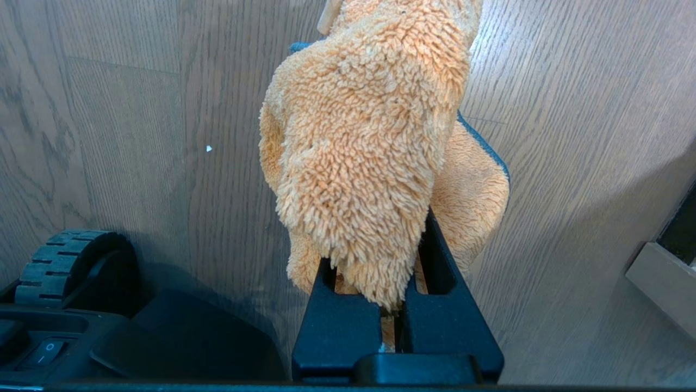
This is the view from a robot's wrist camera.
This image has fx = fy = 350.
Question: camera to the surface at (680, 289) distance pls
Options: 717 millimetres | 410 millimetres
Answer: 410 millimetres

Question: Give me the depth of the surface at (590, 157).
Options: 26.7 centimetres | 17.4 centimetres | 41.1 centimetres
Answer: 41.1 centimetres

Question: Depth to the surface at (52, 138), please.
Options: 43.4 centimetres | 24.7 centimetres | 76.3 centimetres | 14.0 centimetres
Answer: 43.4 centimetres

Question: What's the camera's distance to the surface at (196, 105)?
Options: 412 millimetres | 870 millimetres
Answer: 412 millimetres

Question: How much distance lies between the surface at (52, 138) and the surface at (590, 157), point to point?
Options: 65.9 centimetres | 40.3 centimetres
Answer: 65.9 centimetres

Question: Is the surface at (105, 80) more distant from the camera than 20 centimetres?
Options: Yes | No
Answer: Yes

